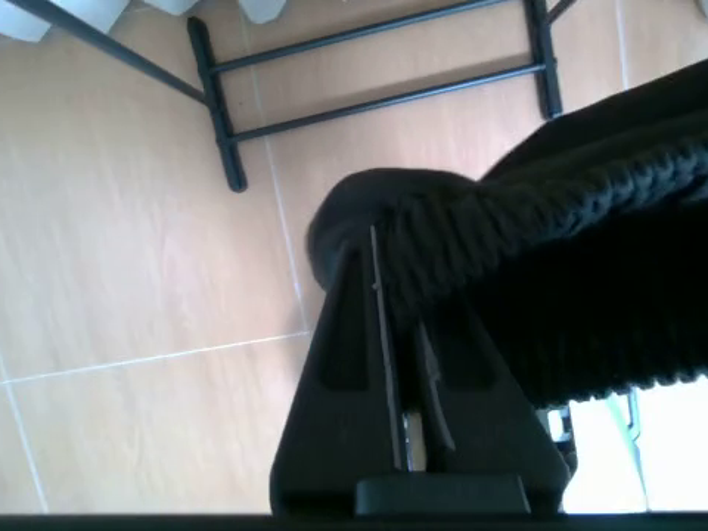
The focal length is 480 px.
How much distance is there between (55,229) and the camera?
1.161 metres

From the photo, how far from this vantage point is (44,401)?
1.213 m

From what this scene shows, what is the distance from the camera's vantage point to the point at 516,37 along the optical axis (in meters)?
1.065

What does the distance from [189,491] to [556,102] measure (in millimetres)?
1281

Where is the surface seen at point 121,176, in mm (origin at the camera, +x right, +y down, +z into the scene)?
(-547, -212, 1142)

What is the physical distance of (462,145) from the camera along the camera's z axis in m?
1.101

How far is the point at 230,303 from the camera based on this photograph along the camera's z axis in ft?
3.813

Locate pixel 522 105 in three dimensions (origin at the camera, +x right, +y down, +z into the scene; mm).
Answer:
(378, -359, 1084)

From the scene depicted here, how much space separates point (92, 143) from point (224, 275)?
1.437 ft

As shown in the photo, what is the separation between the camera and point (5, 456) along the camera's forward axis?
124.0 centimetres

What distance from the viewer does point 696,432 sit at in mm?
1200

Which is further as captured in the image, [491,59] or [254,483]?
[254,483]

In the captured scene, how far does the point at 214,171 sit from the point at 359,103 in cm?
36.8

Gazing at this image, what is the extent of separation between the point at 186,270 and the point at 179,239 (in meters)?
0.075

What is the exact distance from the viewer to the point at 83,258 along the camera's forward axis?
1.164 m

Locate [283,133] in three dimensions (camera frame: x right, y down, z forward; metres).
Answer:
(-0.160, -0.305, 1.118)

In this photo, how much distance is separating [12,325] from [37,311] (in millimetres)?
76

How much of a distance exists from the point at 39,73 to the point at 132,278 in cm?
52.5

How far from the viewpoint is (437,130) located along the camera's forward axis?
1100 millimetres
